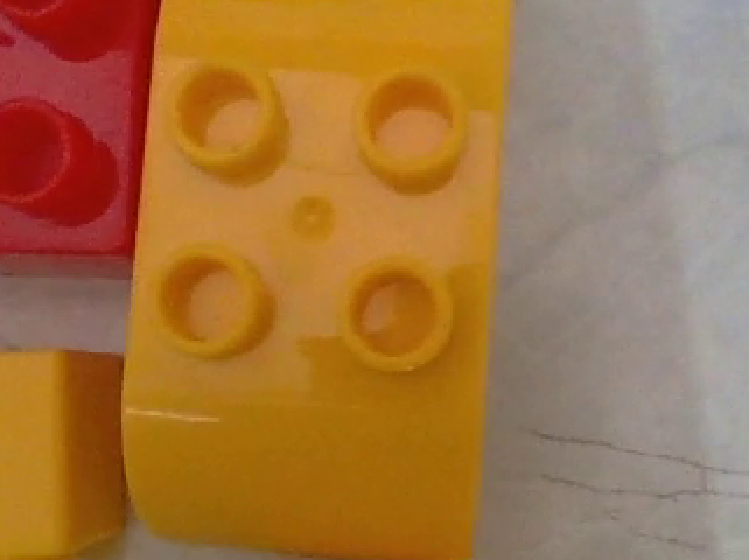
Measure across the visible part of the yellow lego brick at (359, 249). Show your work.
Real size ≈ 3.1 cm
Opposite edges: (140, 234), (493, 259)
Size in the image = √((493 − 140)² + (259 − 234)²) = 354 px
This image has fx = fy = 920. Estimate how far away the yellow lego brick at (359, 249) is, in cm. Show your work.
Depth = focal length × real size / size in the image = 920 × 3.1 / 354 = 8.1 cm
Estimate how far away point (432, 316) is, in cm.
7.5
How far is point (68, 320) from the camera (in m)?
0.10
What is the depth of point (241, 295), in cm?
7.9
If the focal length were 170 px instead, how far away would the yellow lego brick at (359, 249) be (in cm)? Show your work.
Depth = focal length × real size / size in the image = 170 × 3.1 / 354 = 1.5 cm
